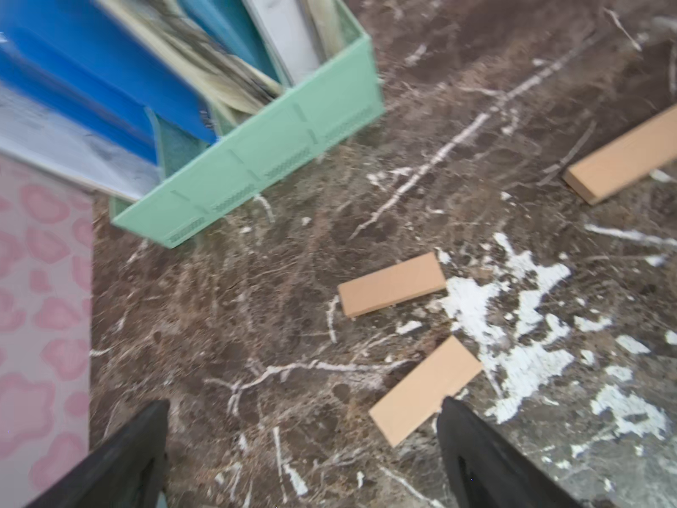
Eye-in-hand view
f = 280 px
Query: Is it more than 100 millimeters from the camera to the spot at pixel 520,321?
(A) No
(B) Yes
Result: (B) Yes
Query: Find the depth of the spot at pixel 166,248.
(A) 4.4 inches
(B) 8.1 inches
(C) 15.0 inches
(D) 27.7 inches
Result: (C) 15.0 inches
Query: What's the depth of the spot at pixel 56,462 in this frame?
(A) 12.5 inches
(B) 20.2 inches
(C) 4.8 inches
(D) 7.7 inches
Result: (A) 12.5 inches
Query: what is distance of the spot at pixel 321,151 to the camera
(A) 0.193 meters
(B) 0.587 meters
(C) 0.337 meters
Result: (C) 0.337 meters
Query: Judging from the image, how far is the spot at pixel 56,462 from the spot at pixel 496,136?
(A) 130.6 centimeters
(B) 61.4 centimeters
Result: (B) 61.4 centimeters
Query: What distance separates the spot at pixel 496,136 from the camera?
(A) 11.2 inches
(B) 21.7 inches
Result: (A) 11.2 inches
